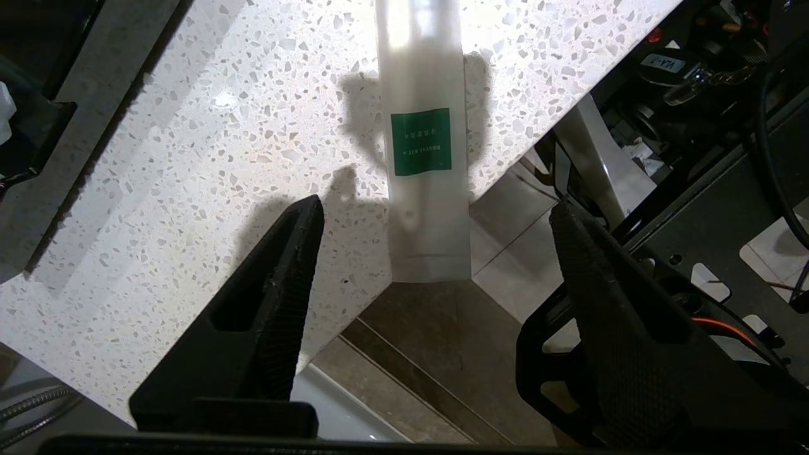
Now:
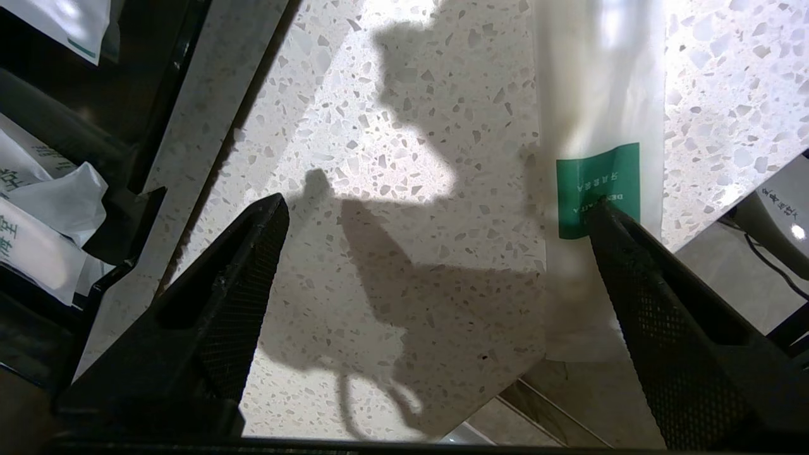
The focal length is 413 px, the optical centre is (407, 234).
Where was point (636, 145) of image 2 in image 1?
[446, 110]
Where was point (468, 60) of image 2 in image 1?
[333, 37]
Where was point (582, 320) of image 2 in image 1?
[416, 246]
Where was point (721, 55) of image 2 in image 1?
[499, 53]
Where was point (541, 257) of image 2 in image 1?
[386, 194]
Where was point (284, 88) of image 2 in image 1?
[189, 44]
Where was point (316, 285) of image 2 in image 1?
[208, 215]
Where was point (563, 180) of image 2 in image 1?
[395, 129]
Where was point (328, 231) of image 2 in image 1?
[221, 167]
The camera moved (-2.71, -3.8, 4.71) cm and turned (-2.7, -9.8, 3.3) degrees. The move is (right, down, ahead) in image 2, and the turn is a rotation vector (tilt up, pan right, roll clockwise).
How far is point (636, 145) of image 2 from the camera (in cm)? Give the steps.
Same point in image 1: (446, 110)
Lens distortion: small
Without the rotation = (446, 110) rotated by (2.7, 9.8, -3.3) degrees = (512, 80)
Disparity in x = 512 - 636 = -124 px
Pixels from centre = 512 - 407 = 105 px
Depth = (focal length × move right - pixels from centre × move ahead) / disparity = (413 × (-2.71) - 105 × 4.71) / (-124) = (-1119.23 - 494.55) / (-124) = -1613.78 / (-124) = 13.0 cm
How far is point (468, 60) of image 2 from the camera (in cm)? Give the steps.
Same point in image 1: (333, 37)
Lens distortion: small
Without the rotation = (333, 37) rotated by (2.7, 9.8, -3.3) degrees = (392, 19)
Disparity in x = 392 - 468 = -76 px
Pixels from centre = 392 - 407 = -15 px
Depth = (focal length × move right - pixels from centre × move ahead) / disparity = (413 × (-2.71) - (-15) × 4.71) / (-76) = (-1119.23 - (-70.65)) / (-76) = -1048.58 / (-76) = 13.8 cm
